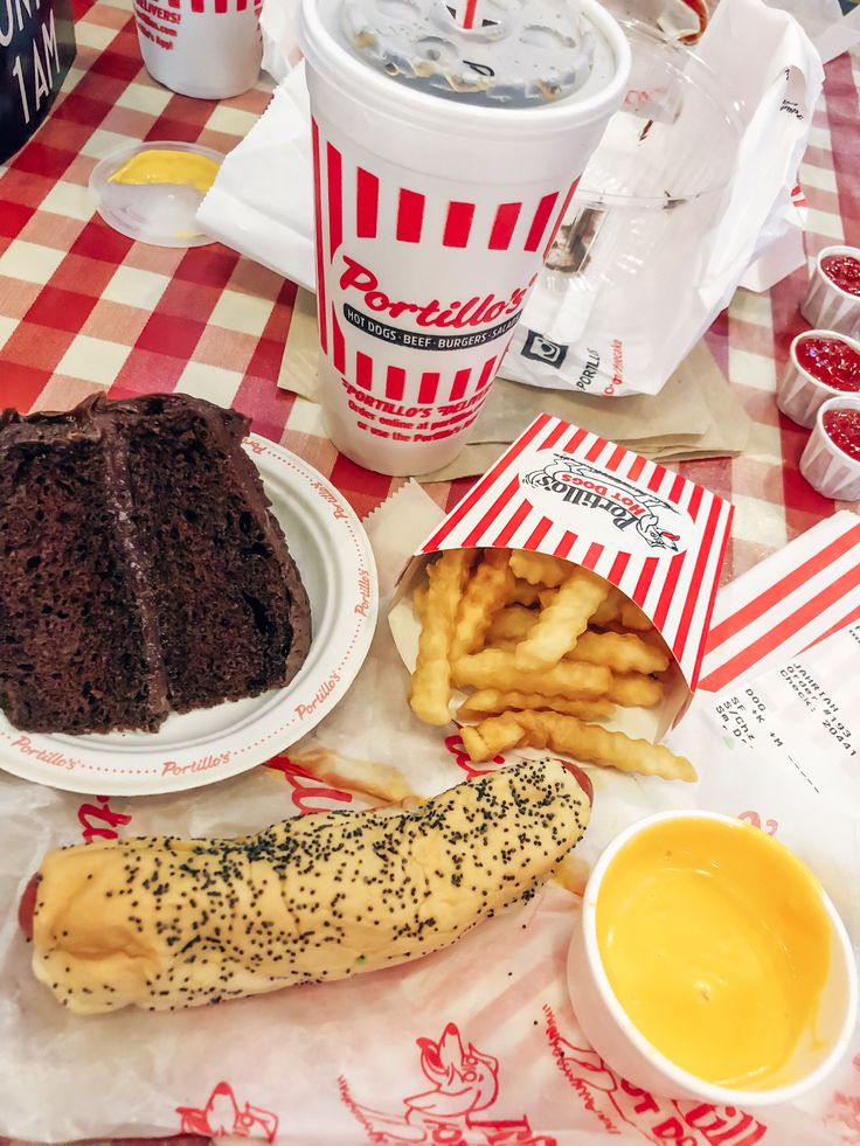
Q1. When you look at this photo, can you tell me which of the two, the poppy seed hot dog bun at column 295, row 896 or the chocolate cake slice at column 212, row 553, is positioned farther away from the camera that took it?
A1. chocolate cake slice

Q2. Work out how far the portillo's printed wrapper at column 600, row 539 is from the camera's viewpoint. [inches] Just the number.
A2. 14.3

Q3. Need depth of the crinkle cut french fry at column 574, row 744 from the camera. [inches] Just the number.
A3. 14.0

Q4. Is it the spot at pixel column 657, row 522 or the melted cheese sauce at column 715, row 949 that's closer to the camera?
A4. melted cheese sauce at column 715, row 949

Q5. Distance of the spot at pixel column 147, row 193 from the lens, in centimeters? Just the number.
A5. 50.7

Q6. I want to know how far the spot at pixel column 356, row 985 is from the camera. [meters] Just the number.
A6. 0.318

